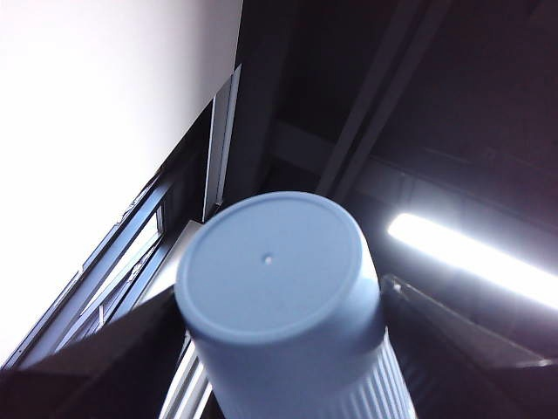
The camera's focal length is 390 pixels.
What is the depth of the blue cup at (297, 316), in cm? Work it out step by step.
Actual span: about 5.3 cm
Endpoints: (196, 345), (378, 294)
Apparent span = sqrt((378 - 196)^2 + (345 - 294)^2) = 189 px
Depth = focal length * actual span / apparent span = 390 * 5.3 / 189 = 10.9 cm
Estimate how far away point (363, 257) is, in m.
0.111
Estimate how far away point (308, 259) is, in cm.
11.1
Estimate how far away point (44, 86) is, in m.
0.869
